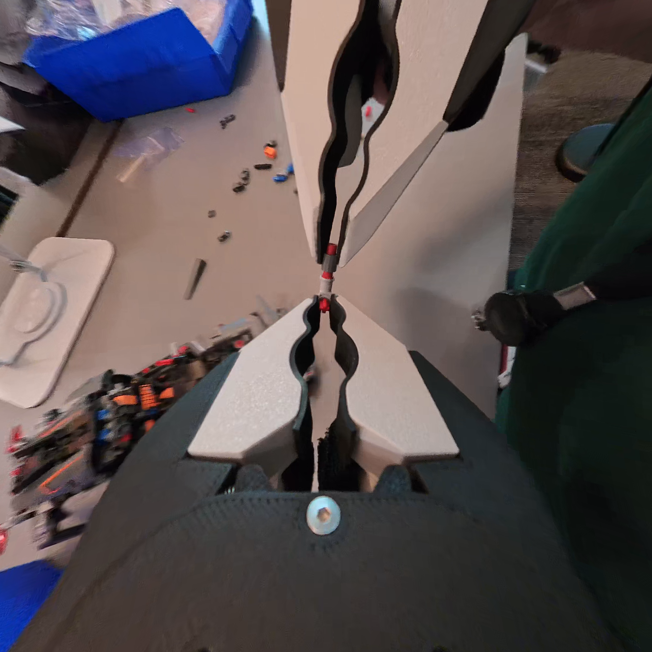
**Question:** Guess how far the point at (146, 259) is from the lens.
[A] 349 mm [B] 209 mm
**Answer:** A

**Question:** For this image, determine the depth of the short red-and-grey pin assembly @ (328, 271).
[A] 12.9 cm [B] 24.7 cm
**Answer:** A

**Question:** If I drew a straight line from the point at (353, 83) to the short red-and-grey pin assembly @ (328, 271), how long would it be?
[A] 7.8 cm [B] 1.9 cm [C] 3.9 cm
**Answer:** A

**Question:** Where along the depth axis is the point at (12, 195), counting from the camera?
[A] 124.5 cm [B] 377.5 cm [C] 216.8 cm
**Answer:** A

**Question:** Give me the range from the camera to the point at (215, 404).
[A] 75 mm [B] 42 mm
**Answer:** A

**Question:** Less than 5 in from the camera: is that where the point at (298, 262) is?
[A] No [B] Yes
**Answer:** A

